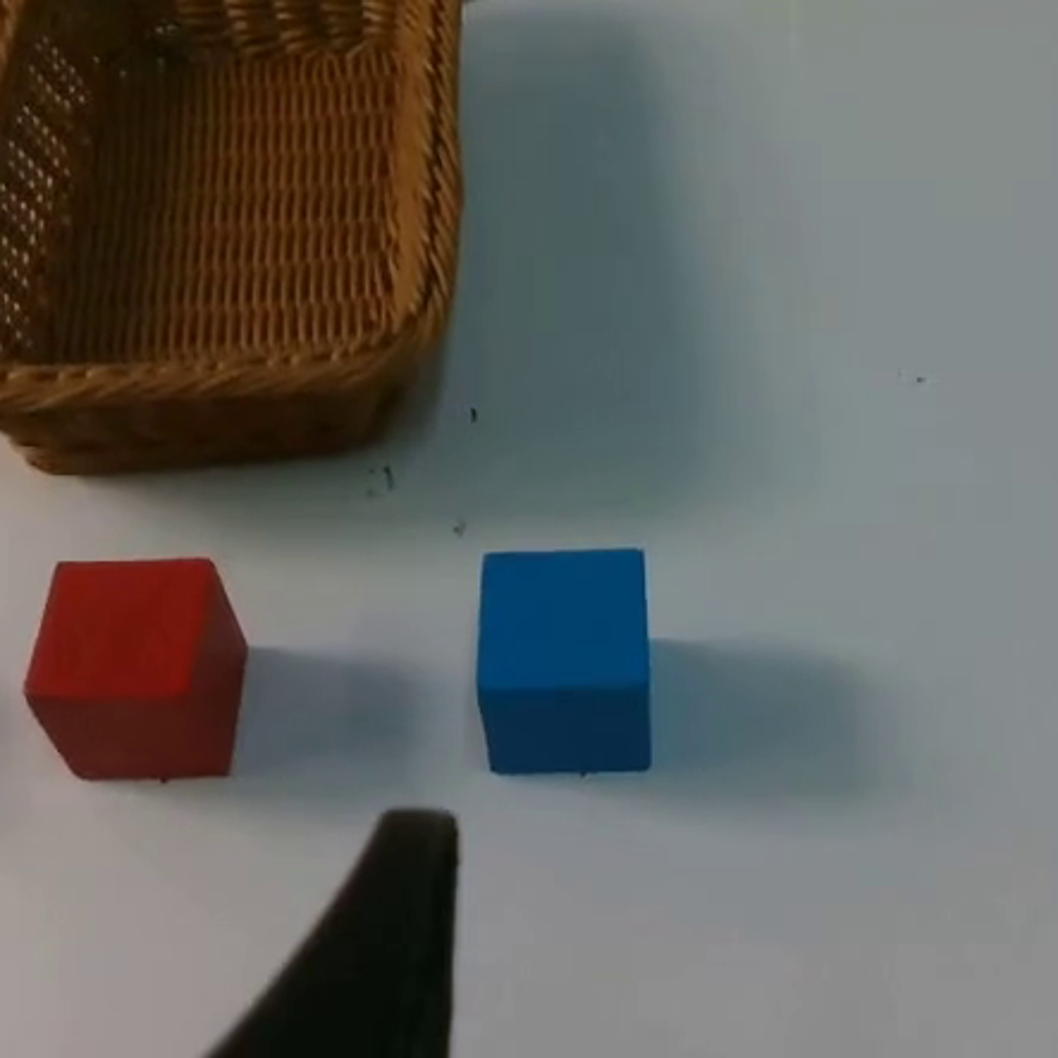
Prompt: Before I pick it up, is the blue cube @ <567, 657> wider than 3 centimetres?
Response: yes

